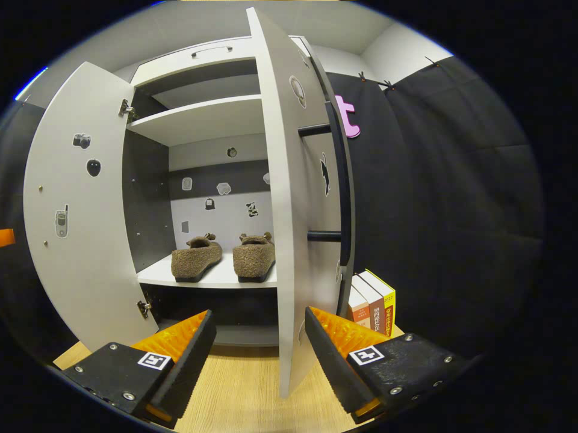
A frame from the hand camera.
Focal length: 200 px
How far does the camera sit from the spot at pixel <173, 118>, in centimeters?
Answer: 38.6 centimeters.
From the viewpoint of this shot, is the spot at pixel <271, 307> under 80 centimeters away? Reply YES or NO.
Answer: YES.
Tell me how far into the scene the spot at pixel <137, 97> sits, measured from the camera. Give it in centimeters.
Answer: 33.0 centimeters.
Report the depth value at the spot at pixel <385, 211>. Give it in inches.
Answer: 34.9 inches.
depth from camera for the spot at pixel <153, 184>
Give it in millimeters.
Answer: 500 millimeters.
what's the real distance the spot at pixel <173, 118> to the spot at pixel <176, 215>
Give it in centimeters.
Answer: 40.3 centimeters.
